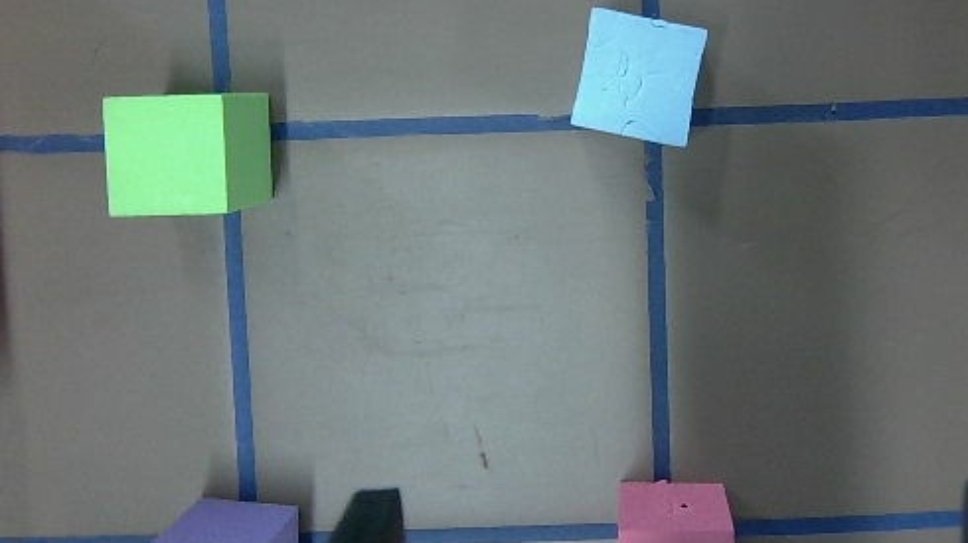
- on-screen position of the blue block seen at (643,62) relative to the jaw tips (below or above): above
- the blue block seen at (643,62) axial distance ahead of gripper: 30.6cm
